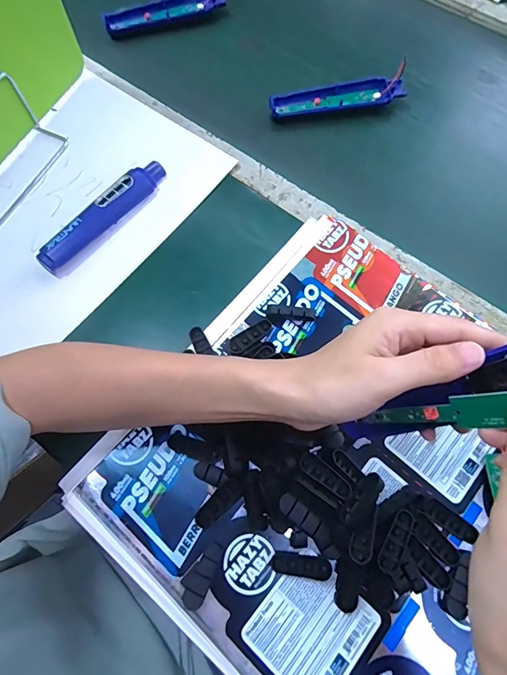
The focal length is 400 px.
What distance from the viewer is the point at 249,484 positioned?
33.2 cm

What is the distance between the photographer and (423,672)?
30.0 centimetres

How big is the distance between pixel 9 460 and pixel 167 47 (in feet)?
1.88

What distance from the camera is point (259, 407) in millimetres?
264

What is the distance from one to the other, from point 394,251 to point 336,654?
14.84 inches

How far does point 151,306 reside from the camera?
0.42 metres

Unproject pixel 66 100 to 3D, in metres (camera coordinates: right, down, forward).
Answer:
(-0.241, -0.305, 0.512)

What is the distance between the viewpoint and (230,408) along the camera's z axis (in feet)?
0.90

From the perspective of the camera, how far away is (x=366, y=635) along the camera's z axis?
308 millimetres

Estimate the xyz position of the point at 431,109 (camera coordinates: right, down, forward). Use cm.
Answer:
(23.2, -29.7, 51.9)

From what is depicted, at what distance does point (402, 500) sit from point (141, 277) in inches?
13.09

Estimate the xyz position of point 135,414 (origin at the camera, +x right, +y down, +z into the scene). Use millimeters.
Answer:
(-90, 59, 304)

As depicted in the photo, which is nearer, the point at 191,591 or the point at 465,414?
the point at 465,414

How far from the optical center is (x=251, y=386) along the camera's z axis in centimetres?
25.9

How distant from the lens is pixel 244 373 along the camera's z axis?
0.866 ft

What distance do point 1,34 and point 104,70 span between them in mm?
163

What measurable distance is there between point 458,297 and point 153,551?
1.261 ft

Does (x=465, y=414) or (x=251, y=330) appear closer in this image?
(x=465, y=414)

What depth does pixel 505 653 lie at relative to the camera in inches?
6.80

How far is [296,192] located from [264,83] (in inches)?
7.05

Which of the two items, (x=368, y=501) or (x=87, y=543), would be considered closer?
(x=368, y=501)

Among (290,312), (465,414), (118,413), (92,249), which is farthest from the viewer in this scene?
(92,249)

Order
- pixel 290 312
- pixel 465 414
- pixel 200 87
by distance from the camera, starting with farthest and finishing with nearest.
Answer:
pixel 200 87 > pixel 290 312 > pixel 465 414
